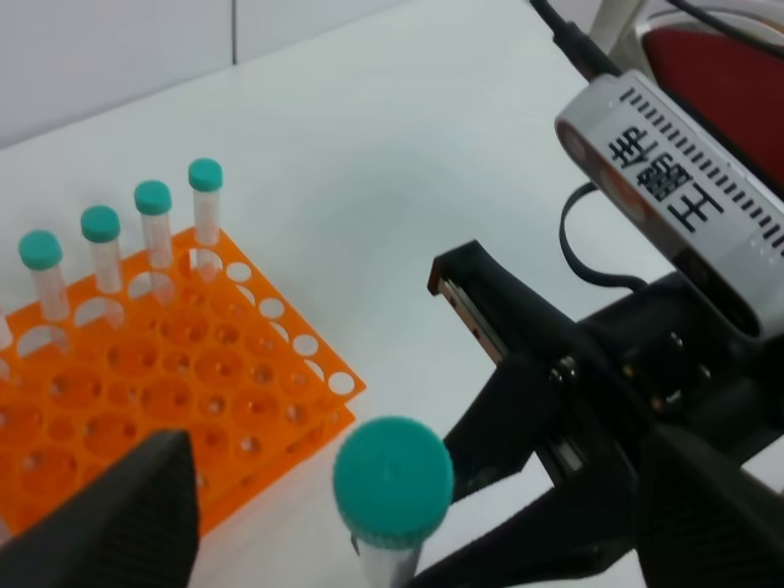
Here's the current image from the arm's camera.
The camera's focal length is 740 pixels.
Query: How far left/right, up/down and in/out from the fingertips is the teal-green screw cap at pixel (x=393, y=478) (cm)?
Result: Left by 0.4cm / up by 0.2cm / back by 0.2cm.
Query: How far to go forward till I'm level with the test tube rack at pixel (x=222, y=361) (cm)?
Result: About 33.2cm.
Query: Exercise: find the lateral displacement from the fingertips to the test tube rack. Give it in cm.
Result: Left by 11.7cm.
